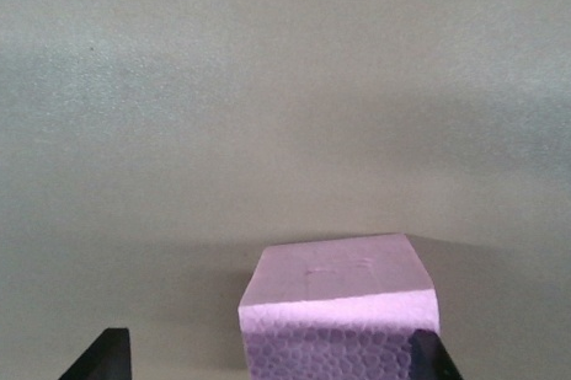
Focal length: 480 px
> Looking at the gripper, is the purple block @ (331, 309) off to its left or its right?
Right.
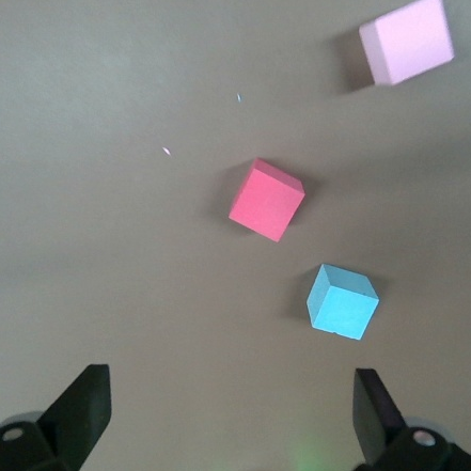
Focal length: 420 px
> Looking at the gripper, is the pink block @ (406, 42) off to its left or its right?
Right.
